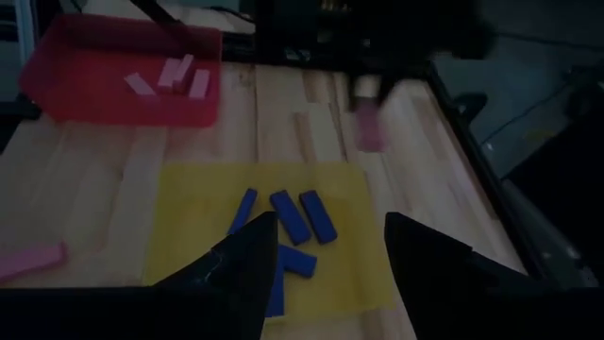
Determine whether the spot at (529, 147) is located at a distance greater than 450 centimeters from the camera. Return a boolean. False
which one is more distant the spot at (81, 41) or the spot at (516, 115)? The spot at (516, 115).
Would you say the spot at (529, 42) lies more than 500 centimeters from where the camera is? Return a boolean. False
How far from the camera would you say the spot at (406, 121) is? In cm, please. Around 59.5 centimeters.
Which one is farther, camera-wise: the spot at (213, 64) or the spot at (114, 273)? The spot at (213, 64).
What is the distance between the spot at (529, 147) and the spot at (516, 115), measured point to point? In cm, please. Around 31.8 centimeters.
